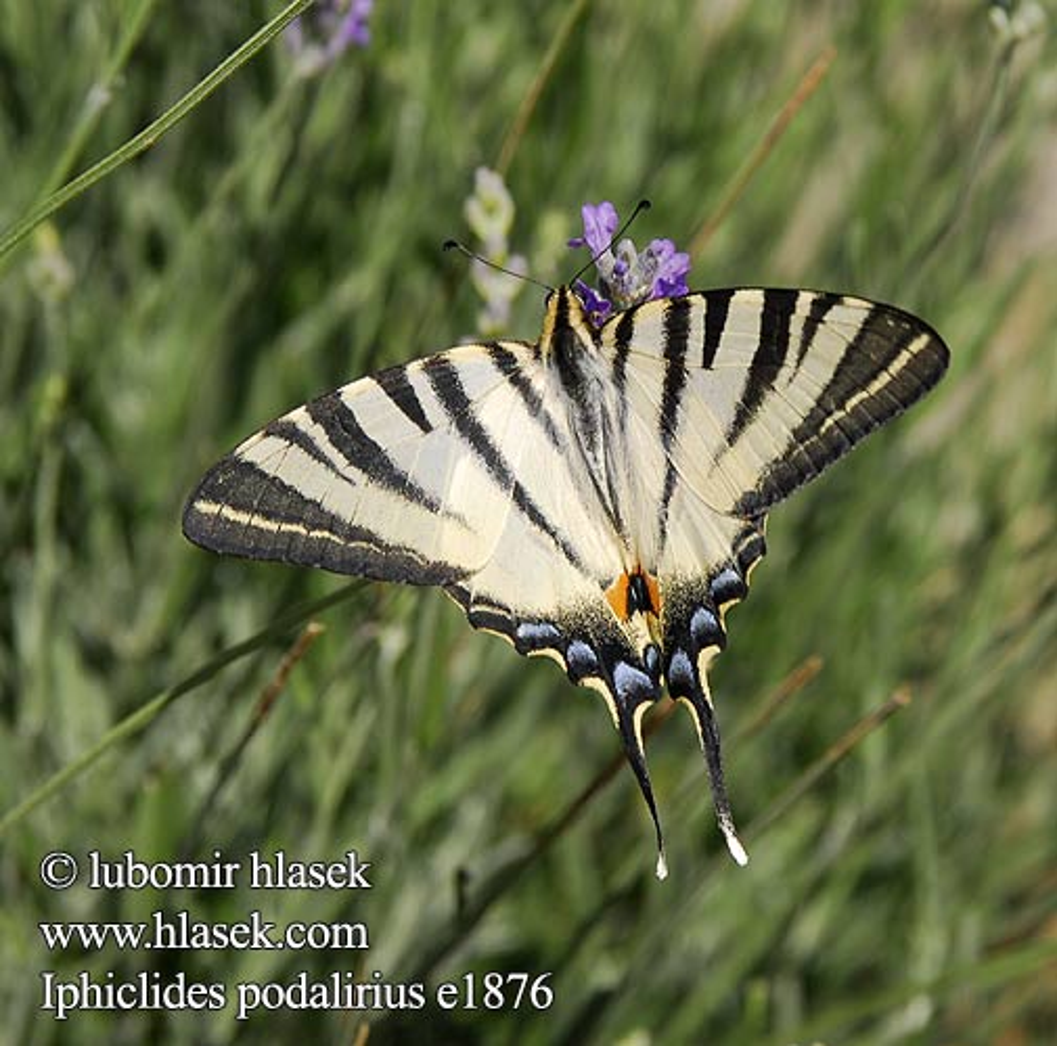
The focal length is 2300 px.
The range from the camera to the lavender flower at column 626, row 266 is 20.7 cm.
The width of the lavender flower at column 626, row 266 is 1.1 cm.
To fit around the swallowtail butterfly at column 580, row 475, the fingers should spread 7.0 cm.
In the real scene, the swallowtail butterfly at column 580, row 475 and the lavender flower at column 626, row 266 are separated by 2.1 cm, point to point.
